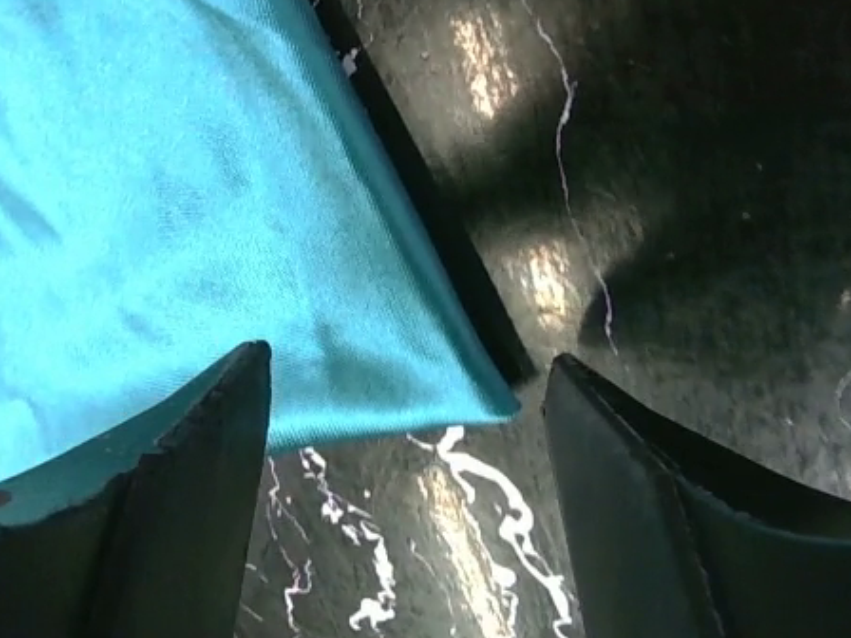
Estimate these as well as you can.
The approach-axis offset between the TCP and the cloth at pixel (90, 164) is 63mm.
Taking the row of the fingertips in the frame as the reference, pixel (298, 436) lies below it.
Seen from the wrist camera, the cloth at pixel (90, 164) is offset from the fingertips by 80mm left.
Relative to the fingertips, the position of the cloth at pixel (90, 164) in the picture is higher.
